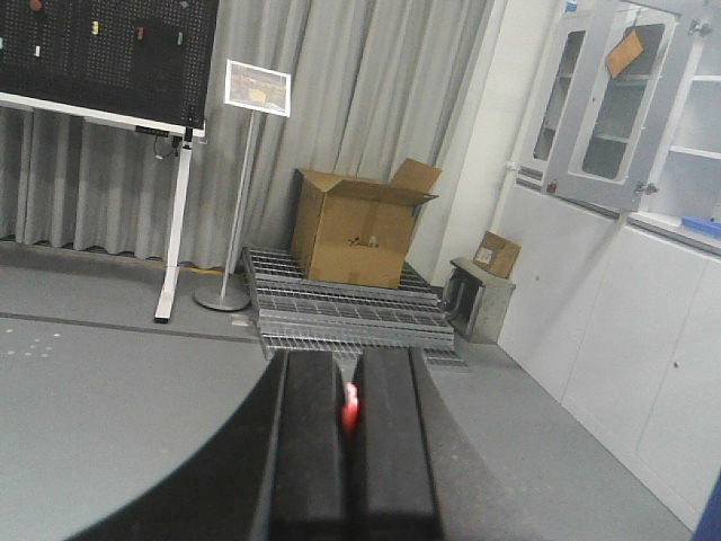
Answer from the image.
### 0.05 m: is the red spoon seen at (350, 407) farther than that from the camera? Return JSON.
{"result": true}

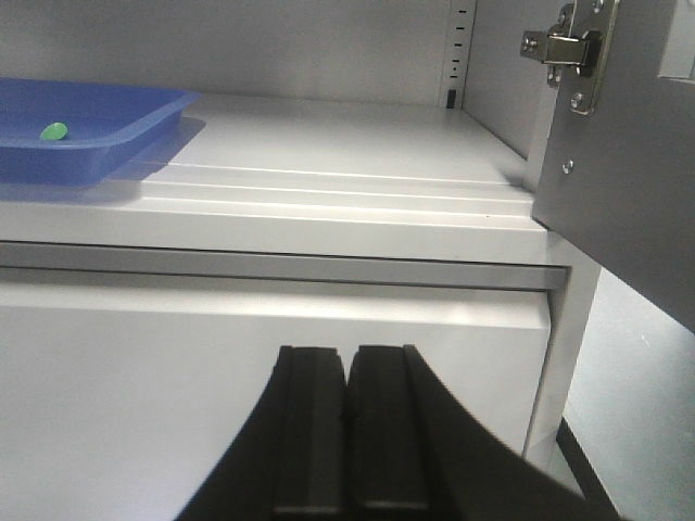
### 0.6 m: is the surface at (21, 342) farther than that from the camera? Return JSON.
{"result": false}

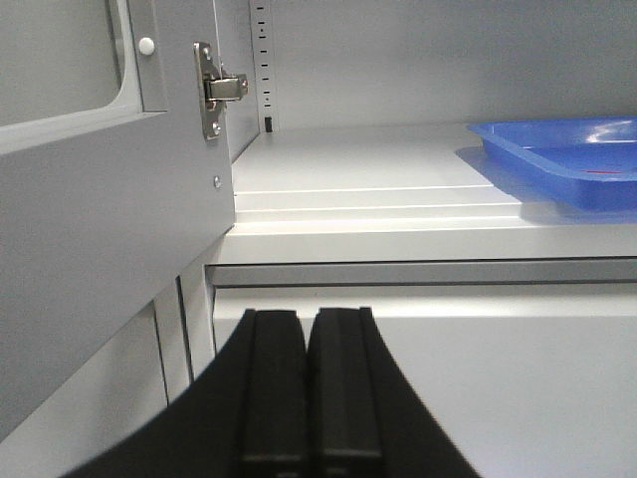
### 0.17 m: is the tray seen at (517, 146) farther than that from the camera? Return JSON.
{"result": true}

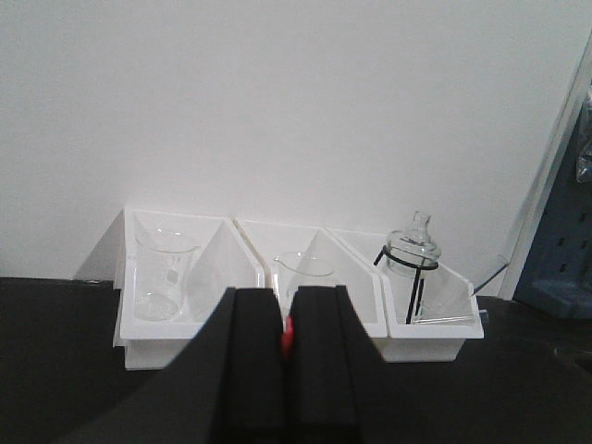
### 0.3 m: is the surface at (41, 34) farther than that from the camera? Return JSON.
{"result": true}

